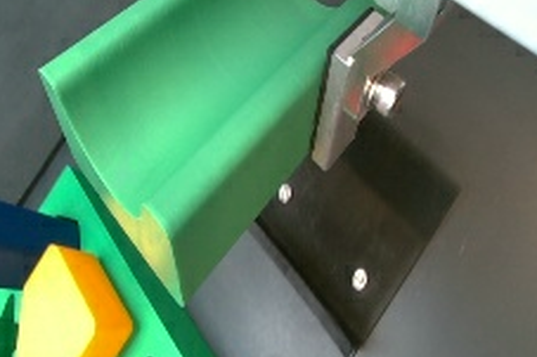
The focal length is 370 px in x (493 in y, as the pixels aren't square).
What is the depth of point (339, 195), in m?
0.29
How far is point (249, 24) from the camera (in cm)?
15.0
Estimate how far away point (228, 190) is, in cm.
10.0
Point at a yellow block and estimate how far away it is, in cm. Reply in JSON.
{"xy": [72, 320], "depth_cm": 23.8}
